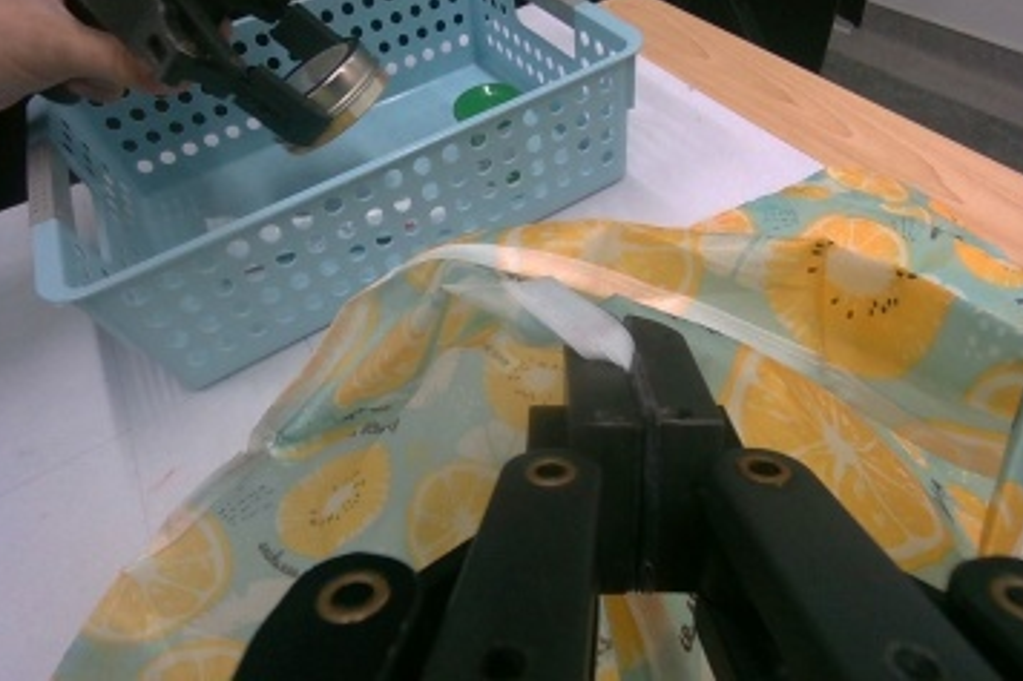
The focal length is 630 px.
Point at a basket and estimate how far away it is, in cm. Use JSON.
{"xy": [234, 234], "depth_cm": 26.0}
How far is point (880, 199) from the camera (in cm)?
33.0
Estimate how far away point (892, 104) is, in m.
1.466
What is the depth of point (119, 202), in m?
0.377
